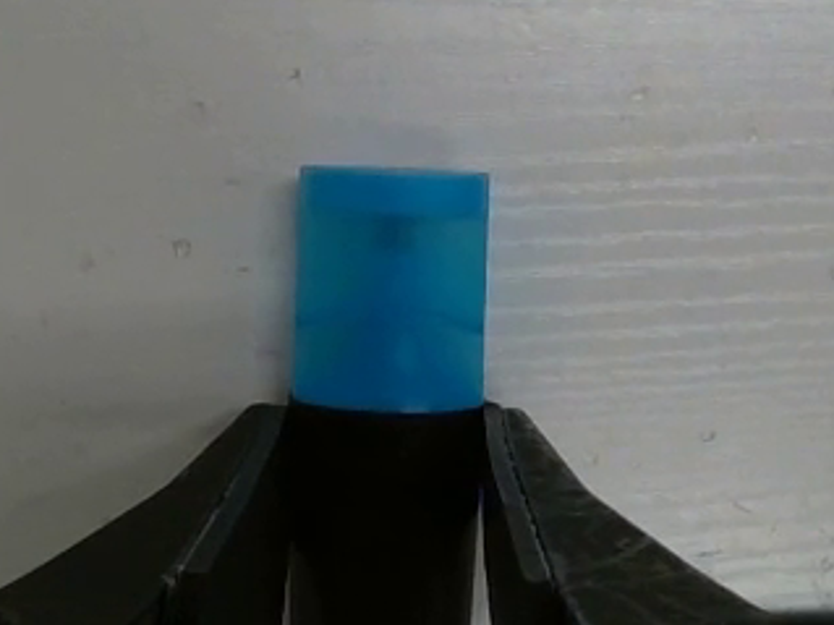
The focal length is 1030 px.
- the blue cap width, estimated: 3 cm
